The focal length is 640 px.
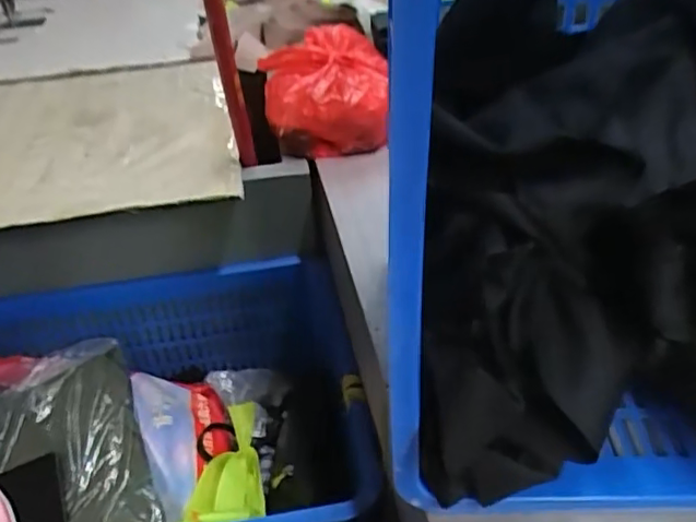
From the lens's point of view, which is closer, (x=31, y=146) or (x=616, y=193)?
(x=616, y=193)

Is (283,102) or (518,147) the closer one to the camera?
(518,147)

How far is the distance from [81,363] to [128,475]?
174 mm

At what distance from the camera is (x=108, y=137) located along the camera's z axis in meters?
0.897

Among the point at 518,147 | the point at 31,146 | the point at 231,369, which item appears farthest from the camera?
the point at 231,369

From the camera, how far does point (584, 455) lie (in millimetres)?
427

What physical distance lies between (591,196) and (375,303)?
0.968ft

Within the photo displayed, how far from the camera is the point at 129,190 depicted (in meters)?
0.782

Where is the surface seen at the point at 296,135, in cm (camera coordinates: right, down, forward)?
(-6.9, -16.7, 86.0)

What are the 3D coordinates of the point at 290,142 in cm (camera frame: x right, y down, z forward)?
(-7.8, -16.0, 86.8)

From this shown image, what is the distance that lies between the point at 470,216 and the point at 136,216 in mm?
516

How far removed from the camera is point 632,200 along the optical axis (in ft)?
1.273

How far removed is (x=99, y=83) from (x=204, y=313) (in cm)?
44.0

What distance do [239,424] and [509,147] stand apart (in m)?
0.659

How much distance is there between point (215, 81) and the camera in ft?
3.352

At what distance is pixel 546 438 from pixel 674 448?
0.137 metres

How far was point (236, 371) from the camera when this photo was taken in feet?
3.282

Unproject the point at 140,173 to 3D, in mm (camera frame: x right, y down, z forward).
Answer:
(-263, -111, 816)

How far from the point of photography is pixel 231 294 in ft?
3.008

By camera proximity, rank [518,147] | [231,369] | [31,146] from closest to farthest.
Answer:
[518,147], [31,146], [231,369]

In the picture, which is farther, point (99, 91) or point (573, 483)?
point (99, 91)

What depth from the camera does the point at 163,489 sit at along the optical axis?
80.2cm

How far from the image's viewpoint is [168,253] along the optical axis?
2.775 feet
